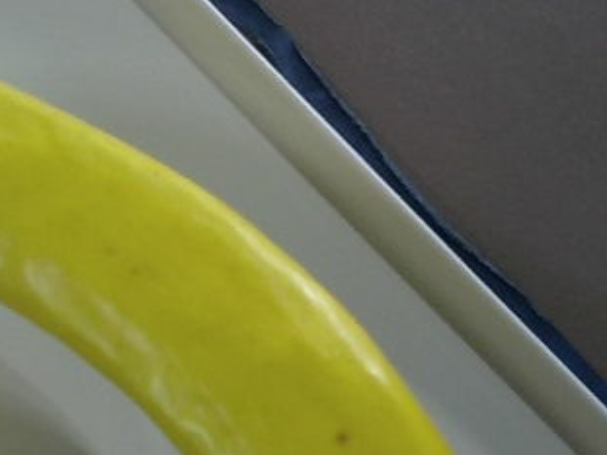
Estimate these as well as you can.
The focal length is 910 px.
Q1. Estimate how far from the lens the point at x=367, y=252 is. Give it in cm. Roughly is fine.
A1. The camera sees the point at x=367, y=252 at a depth of 23 centimetres.

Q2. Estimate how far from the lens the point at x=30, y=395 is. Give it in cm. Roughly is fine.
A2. The camera sees the point at x=30, y=395 at a depth of 21 centimetres.

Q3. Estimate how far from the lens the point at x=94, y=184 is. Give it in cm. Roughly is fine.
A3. The camera sees the point at x=94, y=184 at a depth of 15 centimetres.

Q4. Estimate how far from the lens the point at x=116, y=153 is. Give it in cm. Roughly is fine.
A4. The camera sees the point at x=116, y=153 at a depth of 15 centimetres.

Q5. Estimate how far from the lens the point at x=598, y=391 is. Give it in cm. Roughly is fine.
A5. The camera sees the point at x=598, y=391 at a depth of 23 centimetres.

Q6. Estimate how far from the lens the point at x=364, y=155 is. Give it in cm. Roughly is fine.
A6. The camera sees the point at x=364, y=155 at a depth of 23 centimetres.

